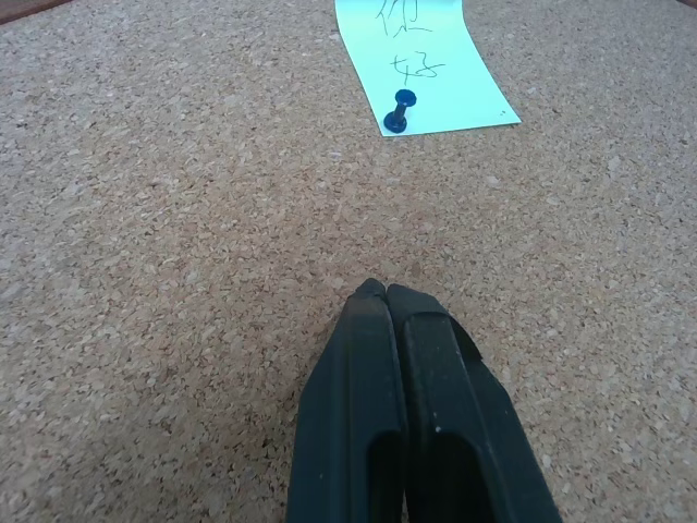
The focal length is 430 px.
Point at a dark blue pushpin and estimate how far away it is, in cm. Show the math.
Position in the image: (399, 112)
Opposite edges: (392, 130), (408, 89)
Size in pixels = sqrt((408 - 392)^2 + (130 - 89)^2) = 44 px
True size ≈ 1.4 cm
Depth = focal length * true size / size in pixels = 430 * 1.4 / 44 = 13.7 cm
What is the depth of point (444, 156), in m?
0.138
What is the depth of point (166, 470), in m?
0.084
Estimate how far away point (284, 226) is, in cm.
11.7
